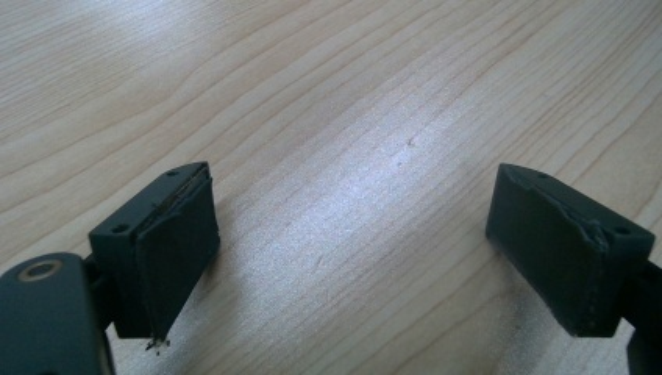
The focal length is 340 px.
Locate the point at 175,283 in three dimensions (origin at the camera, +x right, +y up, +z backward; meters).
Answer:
(-0.034, -0.021, -0.073)

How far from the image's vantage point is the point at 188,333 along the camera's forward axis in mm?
90

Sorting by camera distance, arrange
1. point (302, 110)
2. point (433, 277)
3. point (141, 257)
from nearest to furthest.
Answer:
1. point (141, 257)
2. point (433, 277)
3. point (302, 110)

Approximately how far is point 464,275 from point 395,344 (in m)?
0.03

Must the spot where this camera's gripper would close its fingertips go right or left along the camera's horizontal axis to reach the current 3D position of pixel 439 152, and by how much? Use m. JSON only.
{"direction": "right", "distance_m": 0.027}

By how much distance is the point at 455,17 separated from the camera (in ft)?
0.46

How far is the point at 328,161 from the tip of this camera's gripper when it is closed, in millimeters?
15

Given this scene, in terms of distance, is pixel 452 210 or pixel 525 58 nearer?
pixel 452 210

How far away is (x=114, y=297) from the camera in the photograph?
0.06 m

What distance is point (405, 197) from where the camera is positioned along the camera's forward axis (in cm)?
10.7

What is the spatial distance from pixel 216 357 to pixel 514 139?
0.12 meters

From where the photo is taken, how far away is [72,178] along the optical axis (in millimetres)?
107

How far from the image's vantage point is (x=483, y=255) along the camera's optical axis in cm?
10.0

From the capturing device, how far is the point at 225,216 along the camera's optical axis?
0.339ft

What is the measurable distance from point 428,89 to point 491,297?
0.243ft

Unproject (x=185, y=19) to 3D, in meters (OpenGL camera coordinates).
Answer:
(-0.060, 0.069, -0.138)

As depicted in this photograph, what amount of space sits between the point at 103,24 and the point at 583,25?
197 mm

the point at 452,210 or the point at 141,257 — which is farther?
the point at 452,210

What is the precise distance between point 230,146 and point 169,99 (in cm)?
3.1

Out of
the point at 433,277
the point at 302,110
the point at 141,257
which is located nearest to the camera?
the point at 141,257

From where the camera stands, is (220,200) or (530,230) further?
(220,200)

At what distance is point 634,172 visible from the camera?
0.11 m

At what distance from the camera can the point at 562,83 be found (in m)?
0.13

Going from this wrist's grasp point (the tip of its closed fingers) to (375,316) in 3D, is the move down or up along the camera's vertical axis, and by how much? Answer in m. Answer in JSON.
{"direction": "down", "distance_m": 0.033}

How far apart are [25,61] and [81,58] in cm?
2.0

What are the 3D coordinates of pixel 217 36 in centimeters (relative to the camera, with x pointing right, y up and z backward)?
(-4.5, 6.0, -13.4)

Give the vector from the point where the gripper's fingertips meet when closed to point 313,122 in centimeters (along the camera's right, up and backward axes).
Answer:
(-1.6, 2.5, -0.6)
